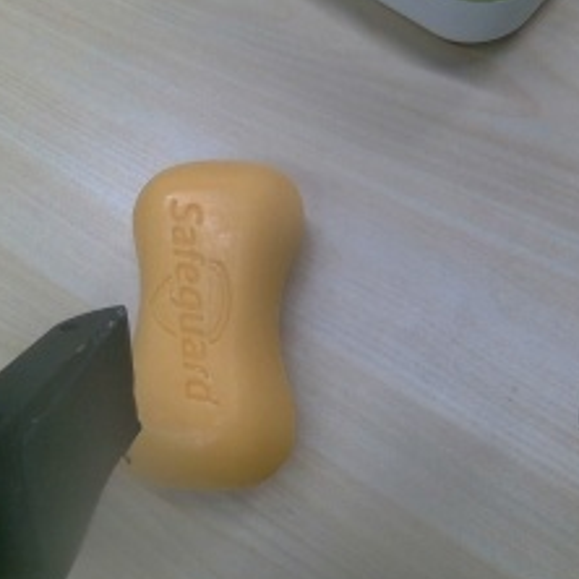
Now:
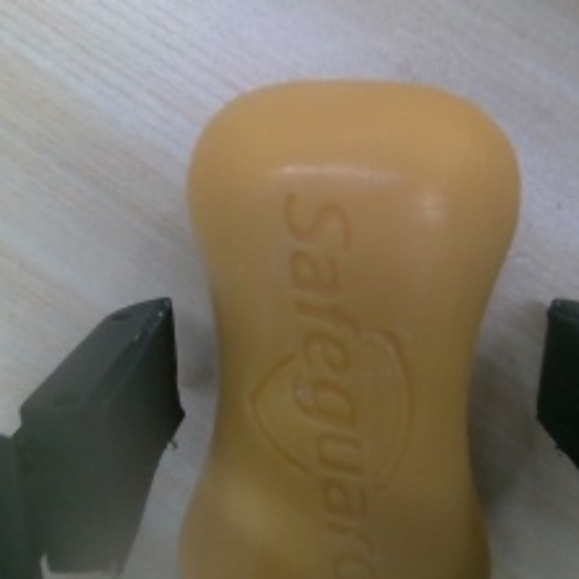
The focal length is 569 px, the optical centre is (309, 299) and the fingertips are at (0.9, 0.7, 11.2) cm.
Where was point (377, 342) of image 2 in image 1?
[212, 266]
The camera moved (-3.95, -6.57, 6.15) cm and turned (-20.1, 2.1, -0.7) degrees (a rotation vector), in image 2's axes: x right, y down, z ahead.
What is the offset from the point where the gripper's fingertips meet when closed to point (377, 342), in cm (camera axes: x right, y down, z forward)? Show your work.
Same point in image 1: (212, 266)
Lens distortion: small
Without the rotation = (212, 266) rotated by (20.1, -2.1, 0.7) degrees = (182, 50)
Disparity in y = 50 - 342 = -292 px
Pixels from centre = 50 - 299 = -249 px
Depth = (focal length * move down - pixels from centre * move ahead) / disparity = (569 * (-6.57) - (-249) * 6.15) / (-292) = (-3738.33 - (-1531.35)) / (-292) = -2206.98 / (-292) = 7.6 cm
Right of the camera = (x - centre x) * depth / focal length = (377 - 309) * 7.6 / 569 = 0.9 cm
Down from the camera = (y - centre y) * depth / focal length = (342 - 299) * 7.6 / 569 = 0.6 cm
Offset = (right, down, depth) - fingertips = (0.9, 0.6, 7.6) - (0.9, 0.7, 11.2) = (0.0, -0.1, -3.6) cm
Is that point where the fingertips would close? maybe
